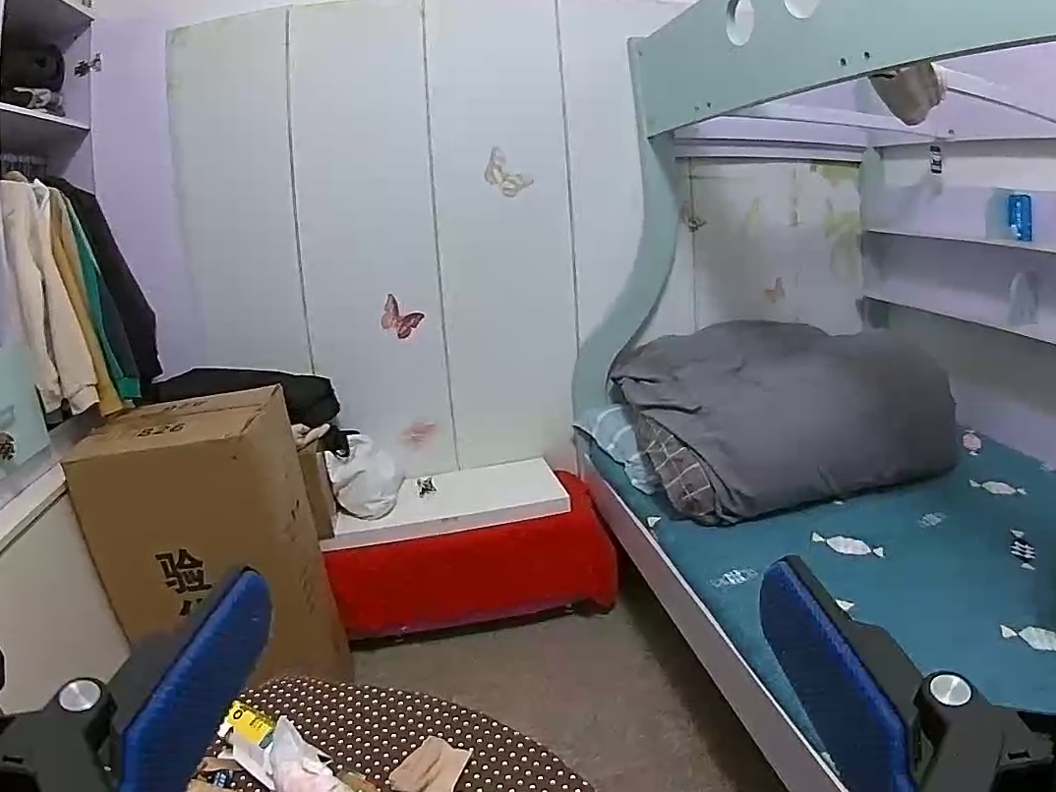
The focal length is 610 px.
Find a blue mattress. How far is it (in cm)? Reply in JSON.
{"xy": [974, 544], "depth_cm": 102.6}
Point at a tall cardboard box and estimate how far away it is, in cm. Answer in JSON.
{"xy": [182, 491], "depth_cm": 100.6}
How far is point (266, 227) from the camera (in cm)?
157.9
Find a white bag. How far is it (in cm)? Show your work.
Pixel: (368, 478)
Endpoints: (331, 453), (394, 504)
Apparent size = sqrt((394 - 331)**2 + (504 - 453)**2) = 81 px
Real size ~ 22.2 cm
Distance = focal length * real size / apparent size = 610 * 22.2 / 81 = 167.2 cm
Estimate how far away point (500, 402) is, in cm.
184.1
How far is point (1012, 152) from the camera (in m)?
1.211
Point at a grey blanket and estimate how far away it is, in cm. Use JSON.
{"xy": [794, 416], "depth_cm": 131.5}
